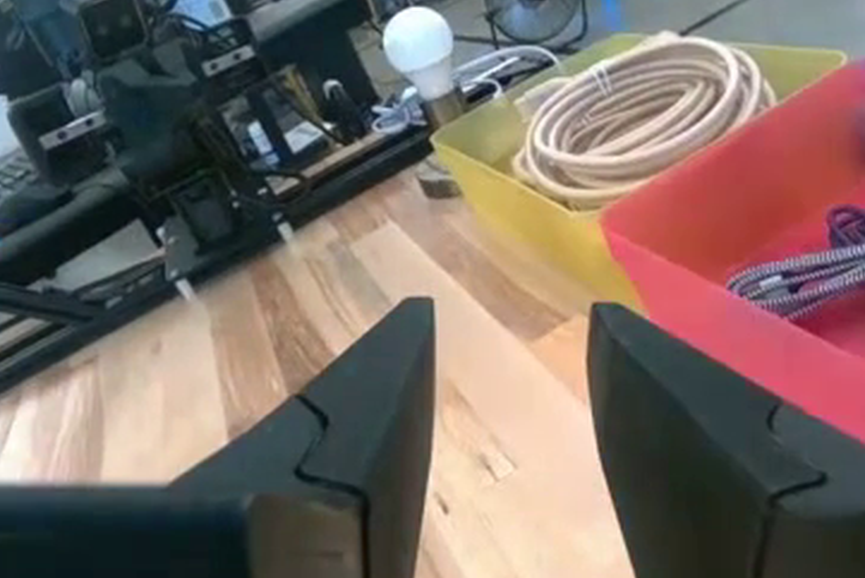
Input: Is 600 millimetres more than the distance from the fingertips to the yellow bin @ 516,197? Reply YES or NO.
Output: YES
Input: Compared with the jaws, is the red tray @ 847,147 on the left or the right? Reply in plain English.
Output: The red tray @ 847,147 is positioned to the gripper's right.
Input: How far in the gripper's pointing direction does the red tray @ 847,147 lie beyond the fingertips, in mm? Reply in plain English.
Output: For the fingertips to be even with the red tray @ 847,147, the arm must advance 310 millimetres.
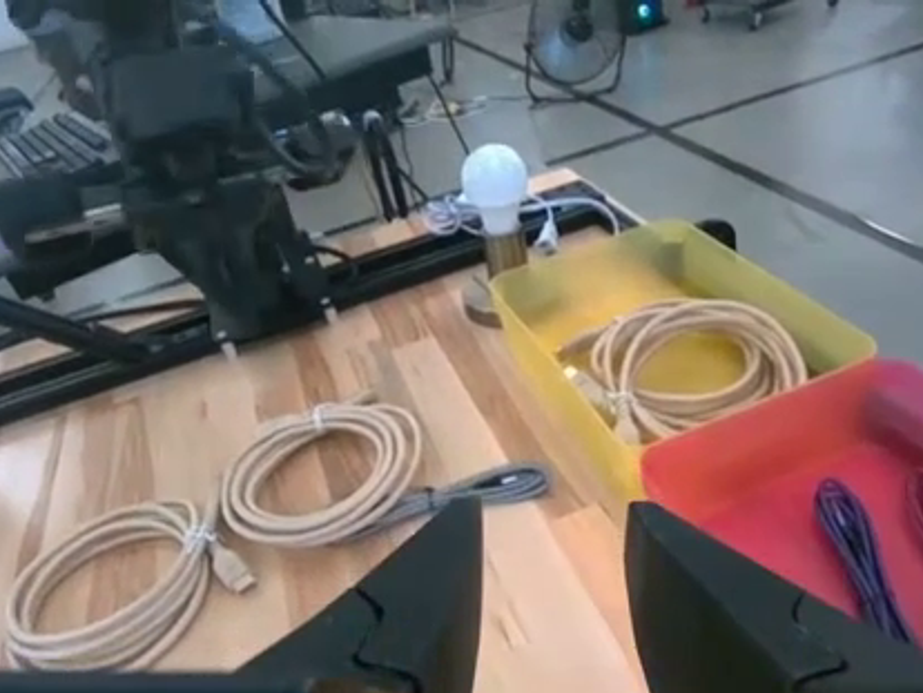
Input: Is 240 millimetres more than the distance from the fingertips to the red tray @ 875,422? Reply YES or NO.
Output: NO
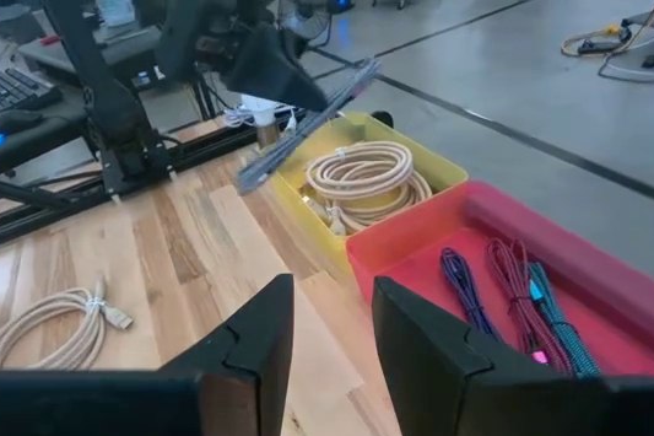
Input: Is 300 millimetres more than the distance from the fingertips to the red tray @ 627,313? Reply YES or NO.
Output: NO
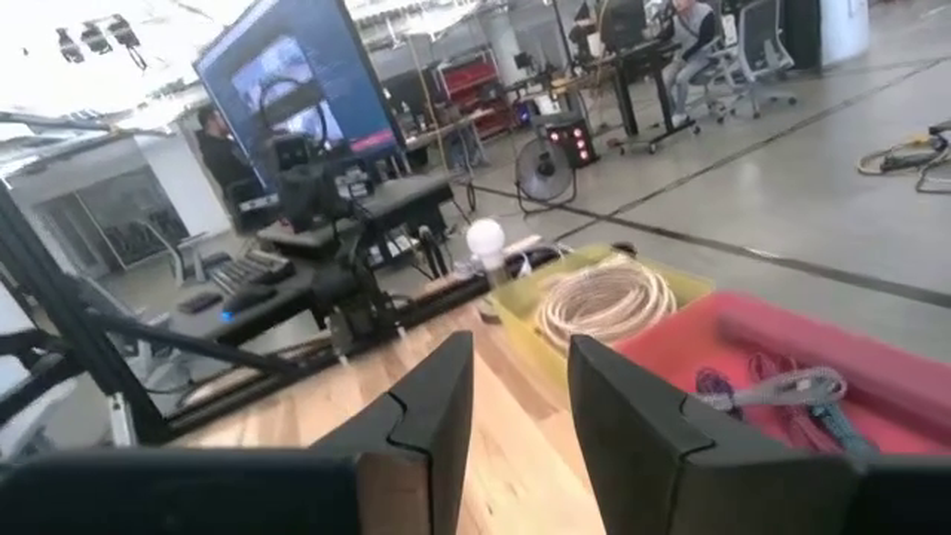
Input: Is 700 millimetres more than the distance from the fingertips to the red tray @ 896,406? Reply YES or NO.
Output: YES
